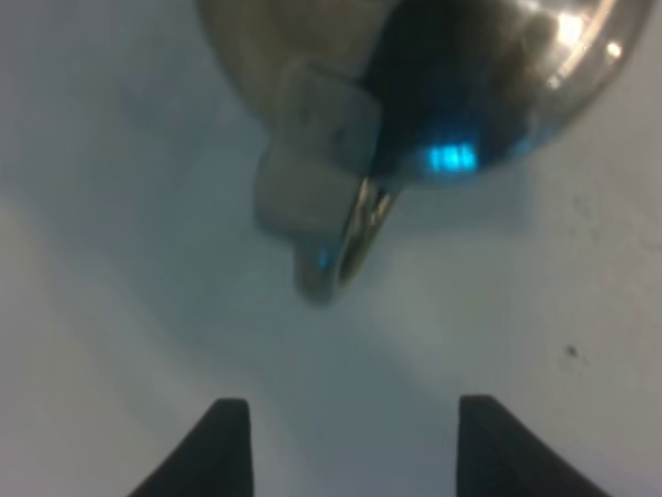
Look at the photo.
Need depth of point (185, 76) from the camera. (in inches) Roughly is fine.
10 inches
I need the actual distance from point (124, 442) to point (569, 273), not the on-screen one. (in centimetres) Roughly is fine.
21 centimetres
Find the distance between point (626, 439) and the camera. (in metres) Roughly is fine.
0.24 metres
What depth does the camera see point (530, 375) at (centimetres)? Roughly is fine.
24 centimetres
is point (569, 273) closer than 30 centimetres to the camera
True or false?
True
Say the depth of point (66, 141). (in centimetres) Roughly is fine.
28 centimetres
